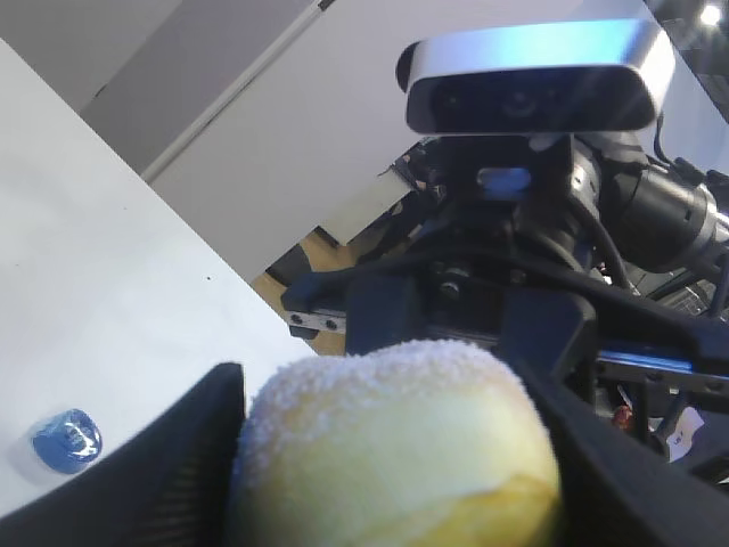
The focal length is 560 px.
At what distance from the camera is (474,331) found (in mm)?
187

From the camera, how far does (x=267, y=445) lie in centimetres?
8.0

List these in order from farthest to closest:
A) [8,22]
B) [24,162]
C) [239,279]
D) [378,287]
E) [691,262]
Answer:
1. [8,22]
2. [239,279]
3. [24,162]
4. [691,262]
5. [378,287]

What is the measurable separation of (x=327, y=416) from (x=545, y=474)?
0.100 ft

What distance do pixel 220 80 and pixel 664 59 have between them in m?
1.312

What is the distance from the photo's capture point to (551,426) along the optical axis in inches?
3.67

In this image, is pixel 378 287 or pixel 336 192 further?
pixel 336 192

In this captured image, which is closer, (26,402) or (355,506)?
(355,506)

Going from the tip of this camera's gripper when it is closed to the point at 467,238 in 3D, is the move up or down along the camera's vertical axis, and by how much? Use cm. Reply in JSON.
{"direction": "up", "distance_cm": 3.7}

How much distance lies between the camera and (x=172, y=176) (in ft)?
4.564

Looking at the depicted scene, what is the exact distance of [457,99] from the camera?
182 mm

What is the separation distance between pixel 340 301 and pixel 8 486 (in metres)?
0.284

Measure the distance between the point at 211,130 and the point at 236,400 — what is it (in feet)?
4.353

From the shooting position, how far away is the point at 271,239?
57.73 inches

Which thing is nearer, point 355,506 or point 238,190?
point 355,506

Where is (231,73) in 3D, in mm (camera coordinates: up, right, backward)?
(428, -316, -1331)

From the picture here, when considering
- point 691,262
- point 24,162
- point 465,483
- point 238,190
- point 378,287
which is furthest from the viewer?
point 238,190

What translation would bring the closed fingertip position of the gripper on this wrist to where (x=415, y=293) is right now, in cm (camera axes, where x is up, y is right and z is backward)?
(1.9, 1.4, -6.8)

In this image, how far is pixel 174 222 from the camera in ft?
2.254

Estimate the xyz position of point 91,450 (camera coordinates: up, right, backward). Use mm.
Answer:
(-133, -186, -385)

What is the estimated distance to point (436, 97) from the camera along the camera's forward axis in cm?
18.3

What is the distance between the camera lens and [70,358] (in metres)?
0.443

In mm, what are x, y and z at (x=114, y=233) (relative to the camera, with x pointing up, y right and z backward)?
(22, -260, -585)

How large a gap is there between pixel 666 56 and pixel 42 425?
42.1cm

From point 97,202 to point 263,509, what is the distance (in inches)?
23.30

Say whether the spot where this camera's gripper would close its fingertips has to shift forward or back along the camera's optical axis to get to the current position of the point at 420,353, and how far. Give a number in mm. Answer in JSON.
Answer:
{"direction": "back", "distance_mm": 35}

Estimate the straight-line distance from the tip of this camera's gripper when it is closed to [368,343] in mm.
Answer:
53
